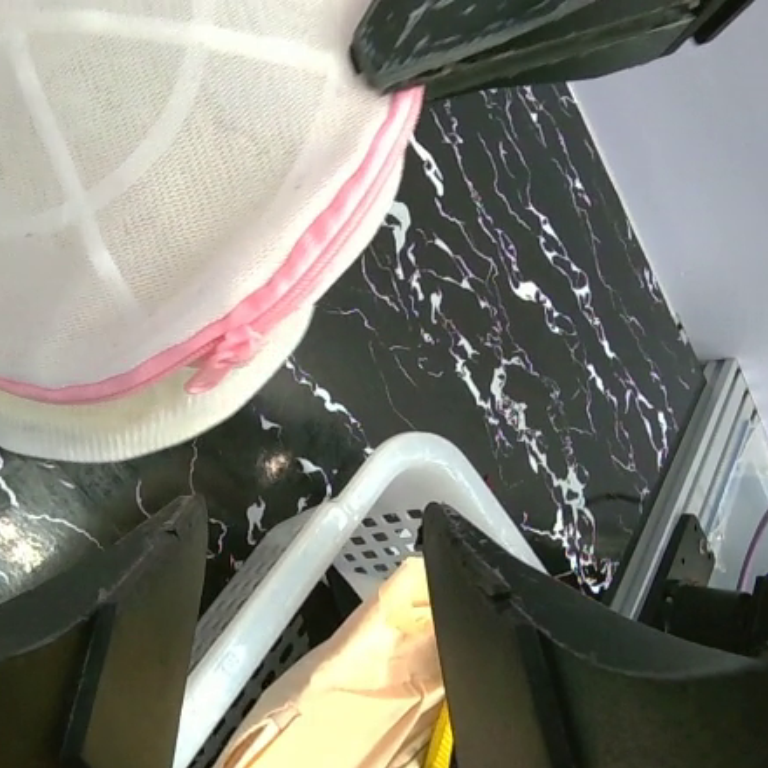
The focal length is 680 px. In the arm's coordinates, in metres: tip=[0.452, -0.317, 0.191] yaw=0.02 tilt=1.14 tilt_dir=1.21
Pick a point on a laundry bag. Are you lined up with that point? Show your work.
Laundry bag: at (107, 199)
Spot straight below the gripper: (60, 514)
Error right in the picture ≈ -0.042 m, ignoring height (the point only appears right of the landing spot because of the viewpoint)
Error up in the picture ≈ 0.070 m
Picture right, in the arm's axes = (cos(yaw), sin(yaw)) = (cos(0.02), sin(0.02)) = (1.000, 0.020)
Picture up, in the arm's axes = (-sin(yaw), cos(yaw)) = (-0.020, 1.000)
Move = error right · picture right + error up · picture up = -0.042 · (1.000, 0.020) + 0.070 · (-0.020, 1.000) = (-0.043, 0.069) m
New position = tip + move = (0.452, -0.317) + (-0.043, 0.069) = (0.409, -0.248) m
Length of the move = √((-0.043)² + 0.069²) = 0.081 m
Lined up (within 0.02 m)? 0.081 ≥ 0.02, so no
